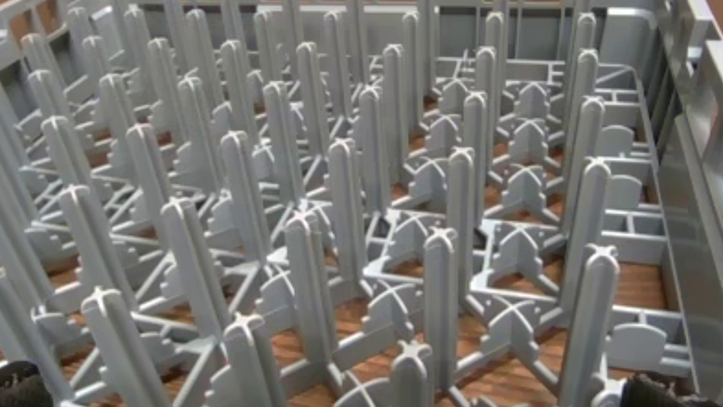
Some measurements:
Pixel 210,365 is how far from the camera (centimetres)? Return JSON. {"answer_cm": 26.8}
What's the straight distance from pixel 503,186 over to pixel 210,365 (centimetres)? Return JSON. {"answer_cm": 19.5}
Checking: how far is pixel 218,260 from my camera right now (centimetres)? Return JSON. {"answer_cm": 32.4}
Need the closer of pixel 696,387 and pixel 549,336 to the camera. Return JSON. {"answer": "pixel 696,387"}
